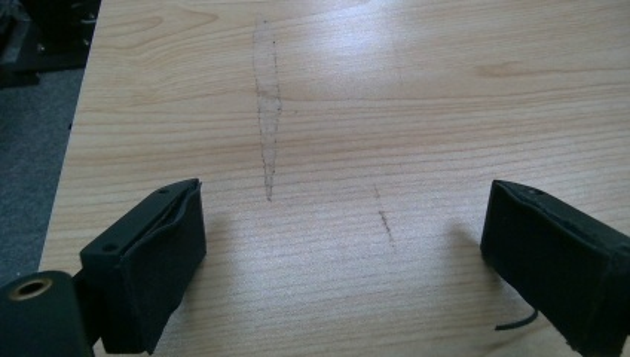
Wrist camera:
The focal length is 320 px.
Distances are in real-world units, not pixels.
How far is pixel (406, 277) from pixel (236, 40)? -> 4.7in
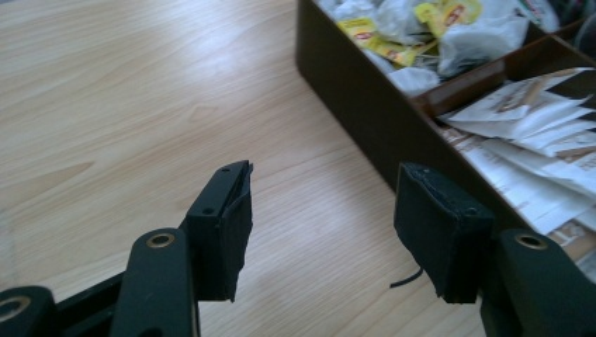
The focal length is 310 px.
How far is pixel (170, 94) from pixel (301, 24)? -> 4.1in
